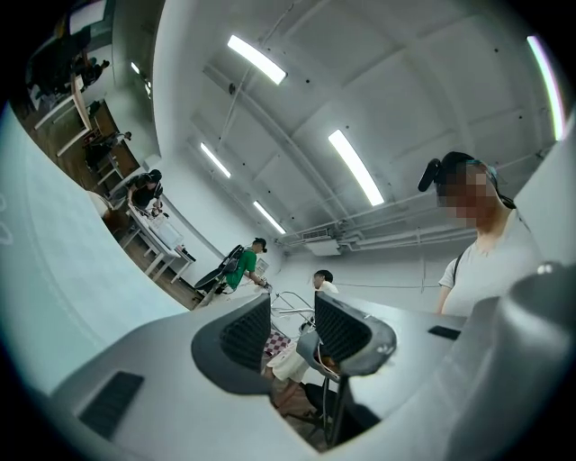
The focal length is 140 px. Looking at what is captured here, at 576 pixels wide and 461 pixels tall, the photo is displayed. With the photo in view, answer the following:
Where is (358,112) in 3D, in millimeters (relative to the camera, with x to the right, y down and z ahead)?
(1156, -2006, 1779)

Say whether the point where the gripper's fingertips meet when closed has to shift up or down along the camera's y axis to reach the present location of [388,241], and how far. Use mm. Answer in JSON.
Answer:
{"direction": "down", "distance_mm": 223}

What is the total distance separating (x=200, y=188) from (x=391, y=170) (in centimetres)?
539.9

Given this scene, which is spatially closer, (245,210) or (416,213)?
(416,213)

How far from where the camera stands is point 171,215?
11.293 ft

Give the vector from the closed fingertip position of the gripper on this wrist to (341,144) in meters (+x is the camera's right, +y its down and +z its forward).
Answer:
(0.686, -1.218, 1.545)

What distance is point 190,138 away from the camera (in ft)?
12.148

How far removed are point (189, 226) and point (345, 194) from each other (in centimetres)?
458.2

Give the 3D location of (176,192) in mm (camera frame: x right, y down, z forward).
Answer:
(-3736, -1178, 3598)

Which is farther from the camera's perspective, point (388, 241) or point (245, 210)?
point (245, 210)

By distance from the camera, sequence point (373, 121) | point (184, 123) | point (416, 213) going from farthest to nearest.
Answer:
1. point (184, 123)
2. point (416, 213)
3. point (373, 121)

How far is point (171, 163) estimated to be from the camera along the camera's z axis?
3.543 meters

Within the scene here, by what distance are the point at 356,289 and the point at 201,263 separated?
431.8 cm

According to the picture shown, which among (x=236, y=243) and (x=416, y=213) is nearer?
(x=416, y=213)

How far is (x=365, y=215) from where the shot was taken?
3.040 meters

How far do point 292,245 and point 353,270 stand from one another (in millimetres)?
2378

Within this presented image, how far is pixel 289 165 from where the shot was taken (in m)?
3.149

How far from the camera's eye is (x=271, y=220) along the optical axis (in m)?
3.868

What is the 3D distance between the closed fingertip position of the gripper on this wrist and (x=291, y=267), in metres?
4.813

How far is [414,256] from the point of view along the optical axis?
2.104 metres

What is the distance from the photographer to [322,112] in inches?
80.91

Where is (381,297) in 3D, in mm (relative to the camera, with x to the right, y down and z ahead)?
(1617, 1253, 2044)

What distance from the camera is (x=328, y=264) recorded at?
365.0 centimetres

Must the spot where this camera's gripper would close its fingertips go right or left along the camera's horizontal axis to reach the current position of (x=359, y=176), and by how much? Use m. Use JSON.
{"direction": "right", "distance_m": 1.009}

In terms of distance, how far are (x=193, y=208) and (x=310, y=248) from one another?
12.986 ft

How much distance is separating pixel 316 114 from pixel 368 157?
4.208 feet

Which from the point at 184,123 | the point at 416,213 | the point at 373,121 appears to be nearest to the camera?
the point at 373,121
